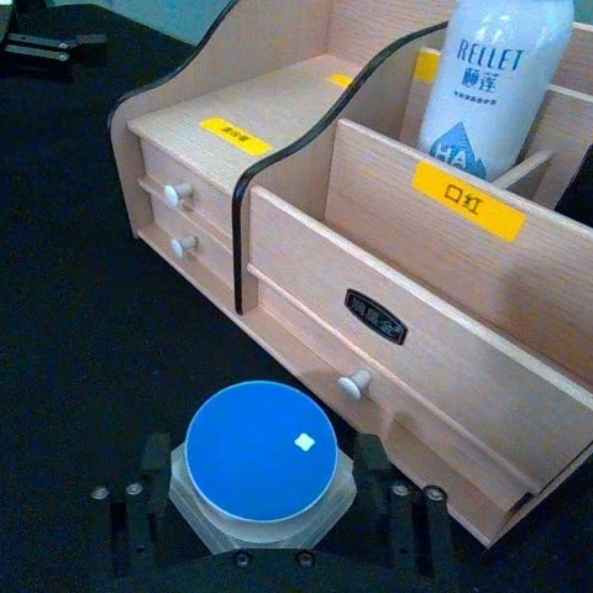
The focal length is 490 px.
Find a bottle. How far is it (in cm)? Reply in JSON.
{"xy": [505, 46], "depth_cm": 17.8}
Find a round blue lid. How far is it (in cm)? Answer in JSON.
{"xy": [261, 441], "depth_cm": 17.2}
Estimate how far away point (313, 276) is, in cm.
21.7
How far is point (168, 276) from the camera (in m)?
0.316
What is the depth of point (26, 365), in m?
0.268
